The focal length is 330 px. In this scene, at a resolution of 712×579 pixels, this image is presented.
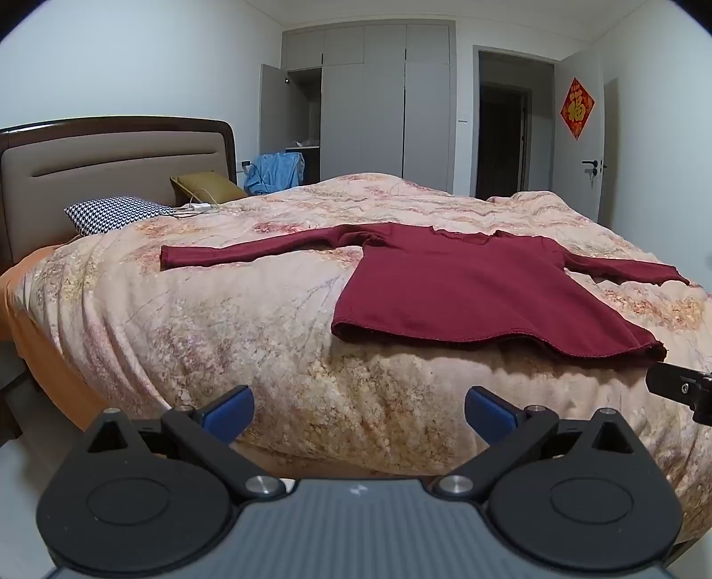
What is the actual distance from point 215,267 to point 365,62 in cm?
312.8

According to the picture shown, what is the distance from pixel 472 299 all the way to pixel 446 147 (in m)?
2.916

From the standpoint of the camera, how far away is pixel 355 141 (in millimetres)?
2894

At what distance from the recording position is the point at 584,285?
17.64 inches

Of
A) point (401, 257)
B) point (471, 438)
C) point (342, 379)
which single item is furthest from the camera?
point (401, 257)

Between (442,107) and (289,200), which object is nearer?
(289,200)

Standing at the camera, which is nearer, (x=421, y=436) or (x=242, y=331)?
(x=421, y=436)

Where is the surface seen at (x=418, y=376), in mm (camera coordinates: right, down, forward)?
(51, 59, 284)

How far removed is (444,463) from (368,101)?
3234mm

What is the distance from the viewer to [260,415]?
0.294m

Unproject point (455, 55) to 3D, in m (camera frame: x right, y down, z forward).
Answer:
(0.883, -2.388, 2.339)

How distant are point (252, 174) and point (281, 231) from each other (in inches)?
92.23

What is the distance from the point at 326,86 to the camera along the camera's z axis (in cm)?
272.2

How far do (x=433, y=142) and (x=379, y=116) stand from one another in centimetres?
56.6

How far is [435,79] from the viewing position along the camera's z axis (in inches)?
97.98

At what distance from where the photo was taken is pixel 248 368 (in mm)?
311

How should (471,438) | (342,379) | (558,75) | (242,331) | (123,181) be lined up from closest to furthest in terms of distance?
(471,438) → (342,379) → (242,331) → (123,181) → (558,75)

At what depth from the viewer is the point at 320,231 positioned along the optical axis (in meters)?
0.594

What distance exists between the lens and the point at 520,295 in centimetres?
34.4

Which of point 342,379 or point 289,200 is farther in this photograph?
point 289,200

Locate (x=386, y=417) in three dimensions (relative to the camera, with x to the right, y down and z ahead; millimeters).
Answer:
(22, 93, 275)

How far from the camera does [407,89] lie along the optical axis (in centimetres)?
258.4

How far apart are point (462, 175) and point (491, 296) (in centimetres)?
289.7
